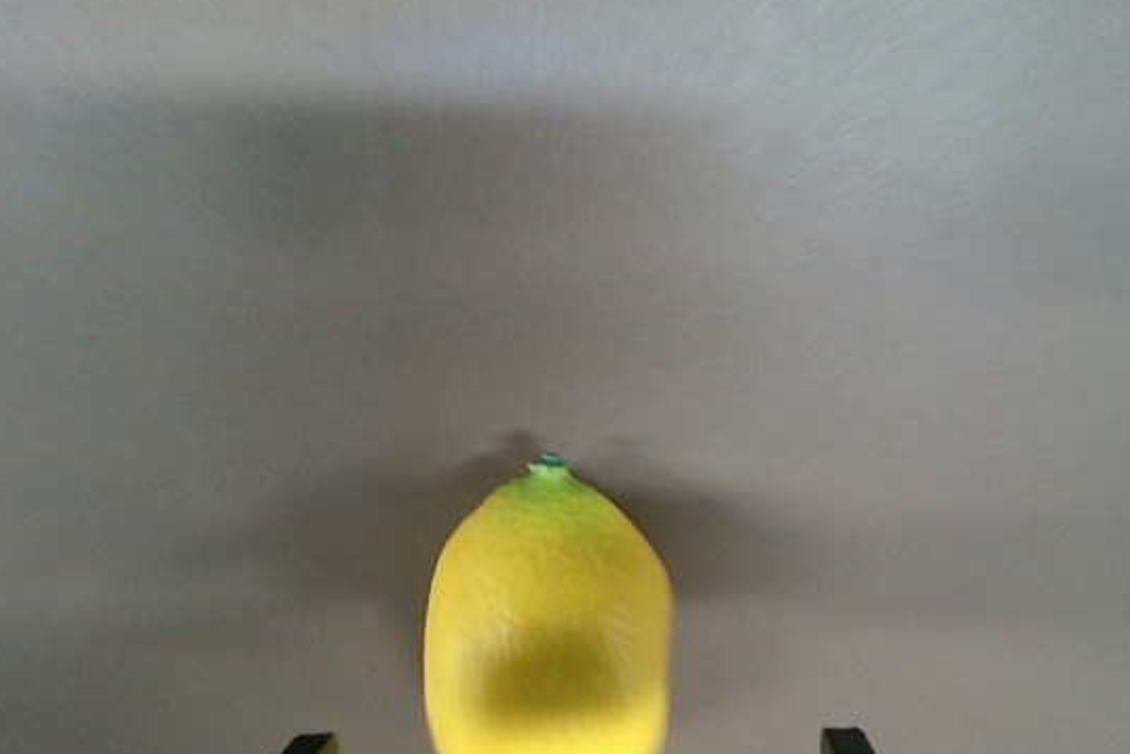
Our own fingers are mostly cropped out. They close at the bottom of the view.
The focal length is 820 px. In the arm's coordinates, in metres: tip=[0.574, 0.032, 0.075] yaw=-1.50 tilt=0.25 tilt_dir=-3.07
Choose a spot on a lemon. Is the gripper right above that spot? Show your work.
Lemon: at (550, 643)
Going straight down, the gripper lands at: (585, 698)
Gap right in the image ≈ -0.007 m
Gap up in the image ≈ 0.013 m
Image right, in the arm's axes = (cos(yaw), sin(yaw)) = (cos(-1.50), sin(-1.50)) = (0.071, -0.997)
Image up, in the arm's axes = (-sin(yaw), cos(yaw)) = (0.997, 0.071)
Move = gap right * image right + gap up * image up = -0.007 * (0.071, -0.997) + 0.013 * (0.997, 0.071) = (0.012, 0.008) m
Goal = tip + move = (0.574, 0.032) + (0.012, 0.008) = (0.586, 0.040) m
Length of the move = sqrt(0.012^2 + 0.008^2) = 0.014 m
Lined up (within 0.02 m)? 0.014 < 0.02, so yes
